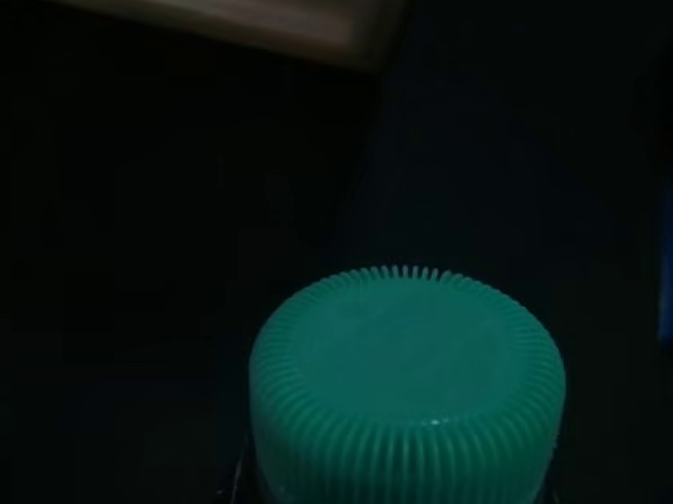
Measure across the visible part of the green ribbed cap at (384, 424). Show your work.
Real size ~ 3.0 cm
Edge pixels: (252, 424), (558, 424)
Apparent size = 558 - 252 = 306 px
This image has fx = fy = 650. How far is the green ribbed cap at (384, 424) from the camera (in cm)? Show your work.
Distance = focal length * real size / apparent size = 650 * 3.0 / 306 = 6.4 cm
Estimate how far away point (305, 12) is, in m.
0.527
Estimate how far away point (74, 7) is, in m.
0.597
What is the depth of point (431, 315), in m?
0.073
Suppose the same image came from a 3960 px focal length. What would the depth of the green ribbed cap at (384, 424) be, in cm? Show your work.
Distance = focal length * real size / apparent size = 3960 * 3.0 / 306 = 38.8 cm
